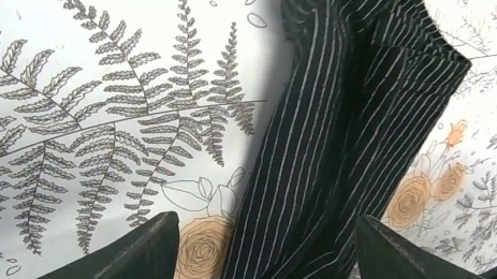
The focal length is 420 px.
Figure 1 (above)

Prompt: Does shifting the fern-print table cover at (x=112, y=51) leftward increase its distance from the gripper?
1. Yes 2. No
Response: 1

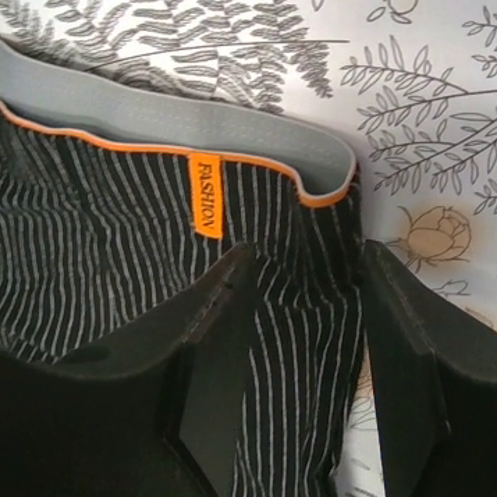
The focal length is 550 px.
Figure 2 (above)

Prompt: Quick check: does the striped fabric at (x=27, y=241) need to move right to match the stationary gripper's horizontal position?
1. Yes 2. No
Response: 1

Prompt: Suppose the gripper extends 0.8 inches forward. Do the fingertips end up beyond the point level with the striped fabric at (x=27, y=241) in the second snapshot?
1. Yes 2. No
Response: 2

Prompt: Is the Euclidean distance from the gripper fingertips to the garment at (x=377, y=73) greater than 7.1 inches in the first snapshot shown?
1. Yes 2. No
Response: 2

